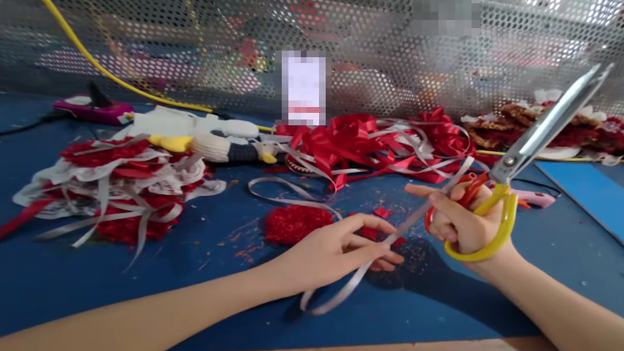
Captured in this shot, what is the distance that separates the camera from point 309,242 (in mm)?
247

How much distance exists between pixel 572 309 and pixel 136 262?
44.1 cm

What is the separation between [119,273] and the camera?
0.295 meters

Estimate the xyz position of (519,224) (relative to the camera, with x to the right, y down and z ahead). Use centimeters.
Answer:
(32.3, 9.5, 34.2)

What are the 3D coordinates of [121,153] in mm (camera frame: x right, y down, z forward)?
(-218, -27, 383)

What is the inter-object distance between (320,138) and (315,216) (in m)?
0.172

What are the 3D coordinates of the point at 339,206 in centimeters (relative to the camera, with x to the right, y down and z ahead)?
(4.0, 5.9, 37.6)

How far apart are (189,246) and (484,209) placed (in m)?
0.327

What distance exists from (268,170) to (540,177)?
507 mm

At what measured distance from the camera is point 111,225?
1.116 ft

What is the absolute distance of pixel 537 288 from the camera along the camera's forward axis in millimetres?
187

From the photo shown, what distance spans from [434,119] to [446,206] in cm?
35.1

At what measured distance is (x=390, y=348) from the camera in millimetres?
199

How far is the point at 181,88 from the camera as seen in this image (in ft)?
2.169

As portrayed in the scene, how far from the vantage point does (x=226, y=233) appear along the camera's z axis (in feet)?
1.113

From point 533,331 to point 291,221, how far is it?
0.323 metres

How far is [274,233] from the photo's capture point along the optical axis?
0.320 meters

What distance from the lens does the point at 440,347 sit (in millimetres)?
195
